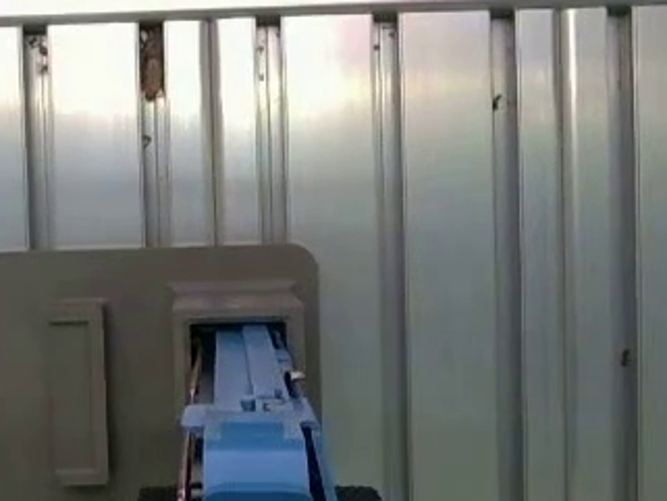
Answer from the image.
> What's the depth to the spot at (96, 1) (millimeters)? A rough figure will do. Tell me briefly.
Maybe 269 millimetres.
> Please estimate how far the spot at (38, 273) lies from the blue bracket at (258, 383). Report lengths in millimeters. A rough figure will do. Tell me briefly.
I'd say 122 millimetres.
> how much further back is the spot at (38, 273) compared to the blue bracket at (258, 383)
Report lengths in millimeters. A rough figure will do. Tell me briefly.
The spot at (38, 273) is farther by 88 millimetres.
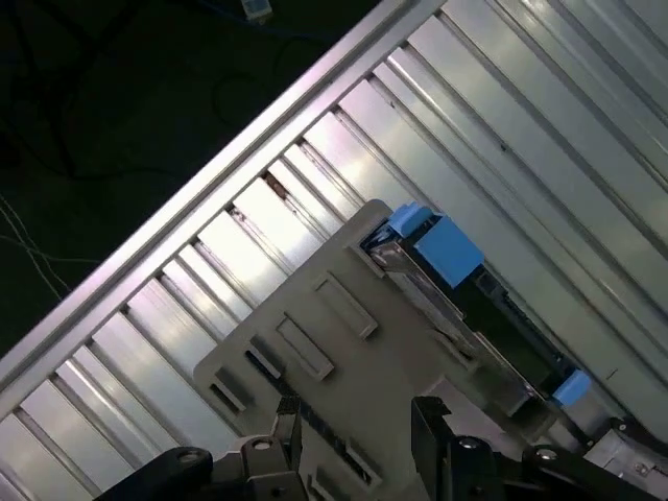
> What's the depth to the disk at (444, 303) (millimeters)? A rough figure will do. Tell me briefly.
Maybe 195 millimetres.
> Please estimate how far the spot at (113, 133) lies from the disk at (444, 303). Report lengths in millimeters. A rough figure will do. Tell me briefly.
I'd say 1245 millimetres.
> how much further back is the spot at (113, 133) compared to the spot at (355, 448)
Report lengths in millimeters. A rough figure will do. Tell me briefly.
The spot at (113, 133) is farther by 845 millimetres.
